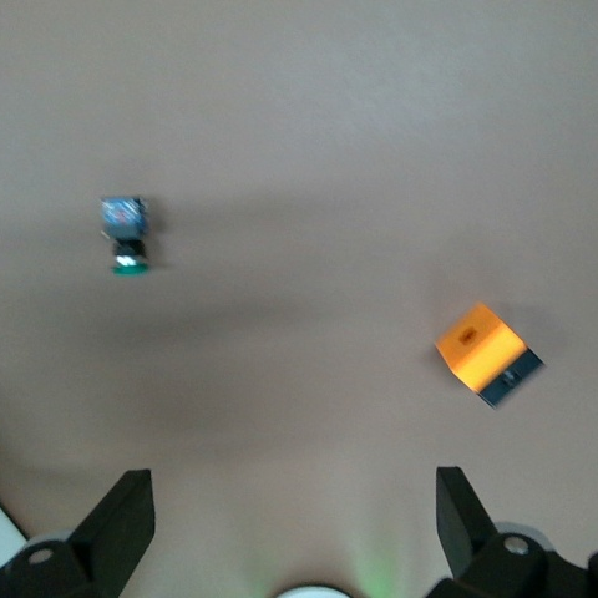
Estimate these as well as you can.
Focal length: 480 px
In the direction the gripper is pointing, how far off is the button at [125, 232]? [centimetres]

33.1

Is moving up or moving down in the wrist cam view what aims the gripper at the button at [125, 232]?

up

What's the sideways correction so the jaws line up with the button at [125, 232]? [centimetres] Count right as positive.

-18.8

